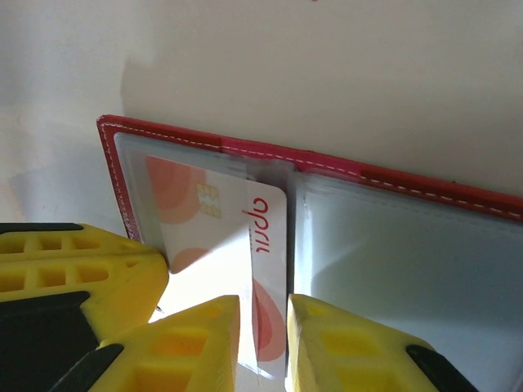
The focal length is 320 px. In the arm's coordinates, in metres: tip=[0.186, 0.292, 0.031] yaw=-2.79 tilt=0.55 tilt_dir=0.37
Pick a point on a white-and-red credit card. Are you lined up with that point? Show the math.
White-and-red credit card: pixel (266, 221)
Where the gripper would land: (285, 284)
Offset right in the picture ≈ -0.007 m
Offset up in the picture ≈ 0.022 m
Picture right, in the arm's axes = (cos(yaw), sin(yaw)) = (cos(-2.79), sin(-2.79)) = (-0.939, -0.344)
Picture up, in the arm's axes = (-sin(yaw), cos(yaw)) = (0.344, -0.939)
Move = offset right × picture right + offset up × picture up = -0.007 × (-0.939, -0.344) + 0.022 × (0.344, -0.939) = (0.014, -0.018) m
Target = tip + move = (0.186, 0.292) + (0.014, -0.018) = (0.200, 0.274) m
Distance to move = √(0.014² + (-0.018)²) = 0.023 m
Lined up (within 0.02 m)? 0.023 ≥ 0.02, so no
